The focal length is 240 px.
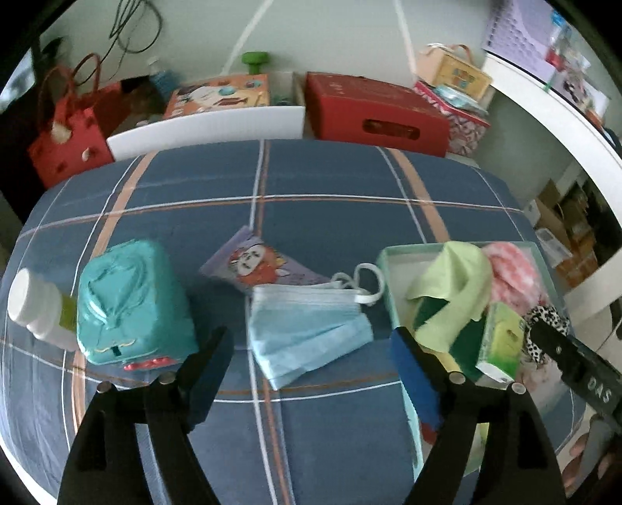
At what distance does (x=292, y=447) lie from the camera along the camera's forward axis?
0.15 metres

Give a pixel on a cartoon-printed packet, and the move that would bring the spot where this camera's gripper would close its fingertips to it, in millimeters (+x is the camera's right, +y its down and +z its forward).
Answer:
(259, 264), offset (-41, -37, 64)

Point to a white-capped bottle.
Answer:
(29,309)

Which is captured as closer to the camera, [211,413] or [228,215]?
[211,413]

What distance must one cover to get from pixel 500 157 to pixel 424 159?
2.832ft

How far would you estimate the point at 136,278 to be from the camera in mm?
119

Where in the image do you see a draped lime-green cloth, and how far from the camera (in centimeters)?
(455,288), 17.6 centimeters

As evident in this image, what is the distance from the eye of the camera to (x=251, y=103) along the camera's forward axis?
1.251 ft

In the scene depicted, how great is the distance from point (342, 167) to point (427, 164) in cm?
17.1

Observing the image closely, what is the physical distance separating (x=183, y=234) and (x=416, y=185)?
1.062ft

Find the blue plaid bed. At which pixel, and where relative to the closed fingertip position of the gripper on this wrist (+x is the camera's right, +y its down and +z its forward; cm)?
(331, 175), offset (2.9, -16.0, 17.7)

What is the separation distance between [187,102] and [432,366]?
1.907 ft

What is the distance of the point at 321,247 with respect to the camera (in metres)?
0.24

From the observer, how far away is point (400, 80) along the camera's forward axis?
1.749 feet

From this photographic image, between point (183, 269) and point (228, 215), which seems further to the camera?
point (228, 215)

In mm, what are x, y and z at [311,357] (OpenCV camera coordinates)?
(2, 64, 163)

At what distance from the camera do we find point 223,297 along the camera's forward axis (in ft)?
0.68

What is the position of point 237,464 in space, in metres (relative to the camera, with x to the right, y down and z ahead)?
(-0.057, 0.155, 0.135)

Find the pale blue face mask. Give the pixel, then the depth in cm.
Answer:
(307, 330), 16.3 cm

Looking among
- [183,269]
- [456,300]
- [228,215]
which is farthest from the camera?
[228,215]

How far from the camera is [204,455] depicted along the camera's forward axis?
13.4cm

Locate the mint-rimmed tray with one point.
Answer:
(389, 280)

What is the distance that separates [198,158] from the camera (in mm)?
309
